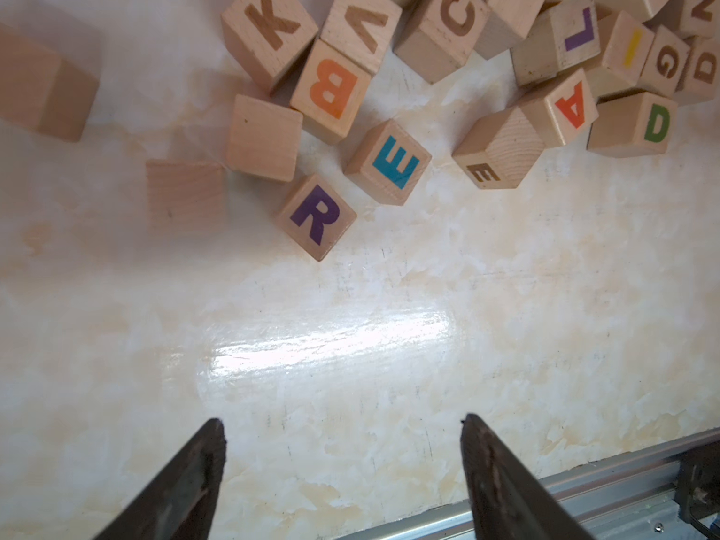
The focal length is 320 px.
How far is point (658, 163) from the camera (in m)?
0.24
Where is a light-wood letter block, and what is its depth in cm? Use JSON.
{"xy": [7, 75], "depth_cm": 11.5}
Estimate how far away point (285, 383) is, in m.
0.19
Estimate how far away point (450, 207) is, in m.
0.20
